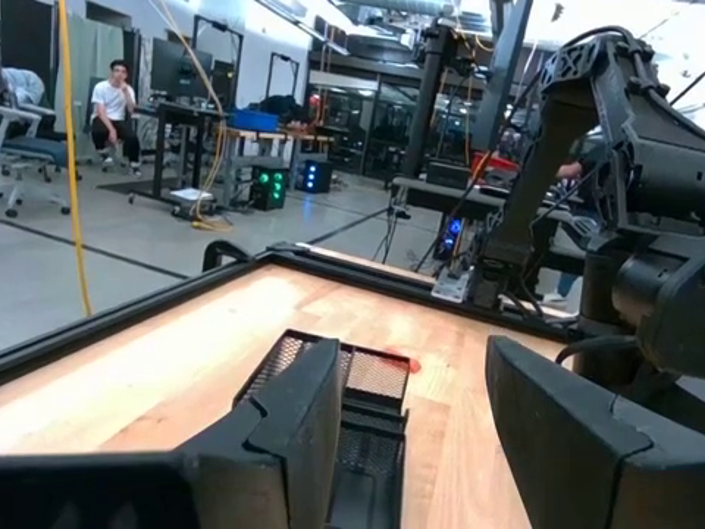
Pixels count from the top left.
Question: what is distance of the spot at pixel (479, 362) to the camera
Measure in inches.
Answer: Approx. 23.3 inches.

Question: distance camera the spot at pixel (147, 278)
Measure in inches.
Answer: Approx. 110.9 inches.

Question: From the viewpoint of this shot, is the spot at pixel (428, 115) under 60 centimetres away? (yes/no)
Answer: No.

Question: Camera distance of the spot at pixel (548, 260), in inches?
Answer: Approx. 46.1 inches.

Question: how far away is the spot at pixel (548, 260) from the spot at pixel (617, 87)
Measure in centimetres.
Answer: Approx. 85.4 centimetres.

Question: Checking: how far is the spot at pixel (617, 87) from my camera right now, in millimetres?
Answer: Approx. 375 millimetres.

